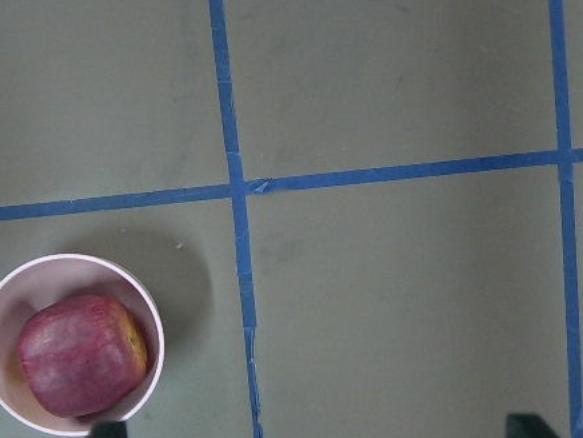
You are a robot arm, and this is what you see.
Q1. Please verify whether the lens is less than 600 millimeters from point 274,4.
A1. yes

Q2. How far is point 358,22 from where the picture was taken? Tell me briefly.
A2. About 429 millimeters.

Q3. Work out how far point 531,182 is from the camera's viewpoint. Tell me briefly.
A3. Around 449 millimeters.

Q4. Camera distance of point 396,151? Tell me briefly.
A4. Approximately 441 millimeters.

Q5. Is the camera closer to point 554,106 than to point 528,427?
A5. no

